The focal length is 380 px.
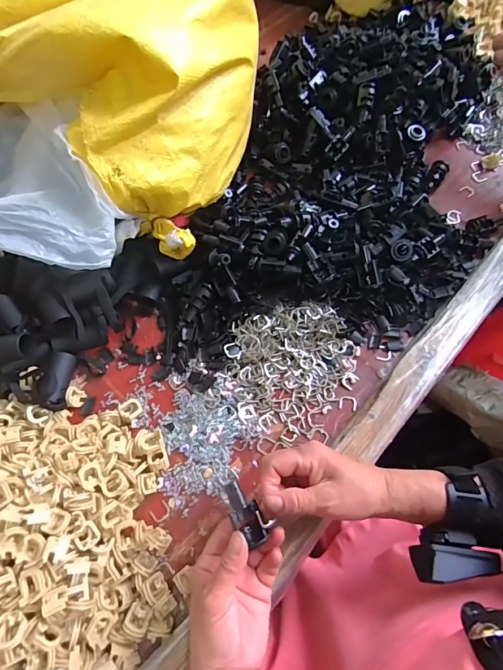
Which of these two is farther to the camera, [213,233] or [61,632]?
[213,233]

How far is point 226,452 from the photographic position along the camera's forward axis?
0.425m

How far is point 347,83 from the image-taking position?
56.5 cm

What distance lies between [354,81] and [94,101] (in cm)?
38.1

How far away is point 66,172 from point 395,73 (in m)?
0.470

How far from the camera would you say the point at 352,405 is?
0.444m

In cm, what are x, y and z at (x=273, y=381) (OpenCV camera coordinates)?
(2.6, 5.6, 45.8)

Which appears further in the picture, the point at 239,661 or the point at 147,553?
the point at 147,553

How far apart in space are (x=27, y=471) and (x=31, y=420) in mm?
64

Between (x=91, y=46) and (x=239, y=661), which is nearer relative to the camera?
(x=239, y=661)

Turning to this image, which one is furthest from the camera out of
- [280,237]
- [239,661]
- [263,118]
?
[263,118]

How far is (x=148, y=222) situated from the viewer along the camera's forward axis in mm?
497

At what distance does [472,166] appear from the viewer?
598 millimetres

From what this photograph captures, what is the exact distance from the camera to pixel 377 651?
1.056 feet

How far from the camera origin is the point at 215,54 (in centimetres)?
40.8

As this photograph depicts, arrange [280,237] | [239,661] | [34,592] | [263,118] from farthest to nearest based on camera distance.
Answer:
[263,118]
[280,237]
[34,592]
[239,661]

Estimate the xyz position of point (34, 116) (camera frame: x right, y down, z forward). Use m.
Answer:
(-0.241, -0.243, 0.422)

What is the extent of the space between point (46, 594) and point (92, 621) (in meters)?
0.047

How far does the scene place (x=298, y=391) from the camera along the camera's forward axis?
45.3 centimetres

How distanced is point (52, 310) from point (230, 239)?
0.232 meters

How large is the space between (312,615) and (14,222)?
523 mm

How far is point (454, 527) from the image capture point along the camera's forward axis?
324mm

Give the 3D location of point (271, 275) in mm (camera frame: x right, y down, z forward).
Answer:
(25, -74, 477)
